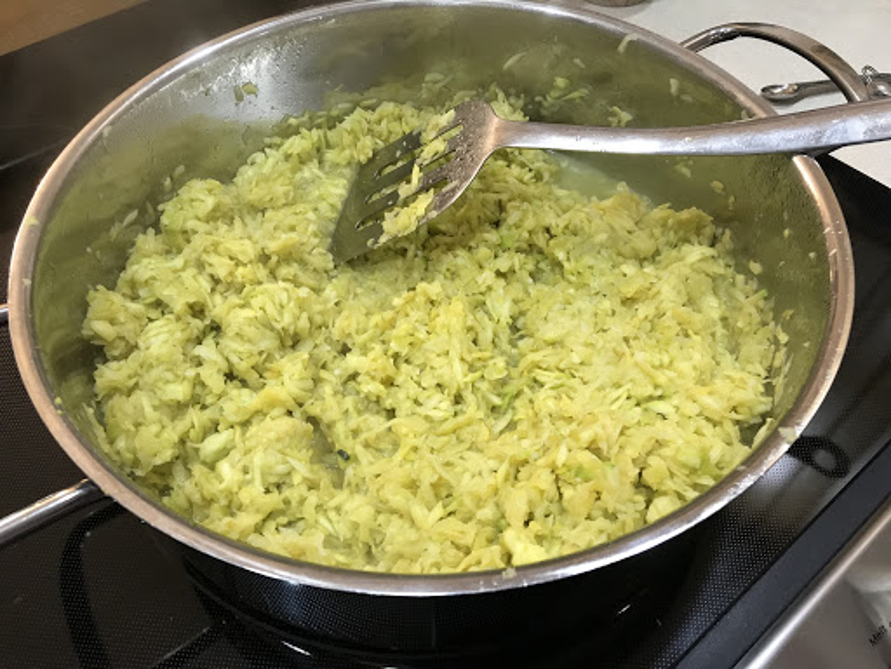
I need the actual distance from the spot at pixel (152, 300) to the pot handle seen at (797, 47), not the on-screen one. I need it in cm.
Answer: 27.2
camera to the cooked shredded zucchini distance pls
I need it in cm.
Answer: 45.6
What depth would a depth sensor at the camera report for the pot handle seen at (797, 47)? I need it in cm.
Answer: 46.6
Please give distance of the cooked shredded zucchini seen at (428, 359) from the spot at pixel (606, 32). I need it in cm.
Answer: 15.7
Give the 3D distance separating the spot at pixel (740, 258) and the spot at pixel (886, 161). I need it in cm.
Answer: 12.1
How far off is the spot at pixel (606, 32) from whoever took this picture? I need it in cm.
Answer: 49.1
